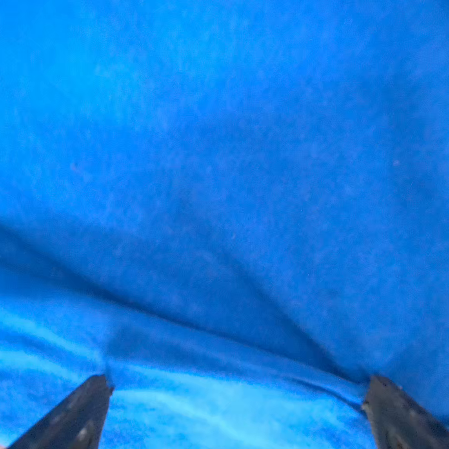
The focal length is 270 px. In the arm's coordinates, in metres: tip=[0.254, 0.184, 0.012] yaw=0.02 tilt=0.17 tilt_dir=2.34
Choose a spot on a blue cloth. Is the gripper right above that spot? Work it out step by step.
Blue cloth: at (239, 204)
Spot straight below the gripper: (231, 388)
Error right in the image ≈ 0.002 m
Error up in the image ≈ 0.061 m
Image right, in the arm's axes = (cos(yaw), sin(yaw)) = (cos(0.02), sin(0.02)) = (1.000, 0.020)
Image up, in the arm's axes = (-sin(yaw), cos(yaw)) = (-0.020, 1.000)
Move = error right × image right + error up × image up = 0.002 × (1.000, 0.020) + 0.061 × (-0.020, 1.000) = (0.001, 0.061) m
New position = tip + move = (0.254, 0.184) + (0.001, 0.061) = (0.255, 0.245) m
Distance to move = √(0.001² + 0.061²) = 0.061 m
Lined up (within 0.02 m)? 0.061 ≥ 0.02, so no
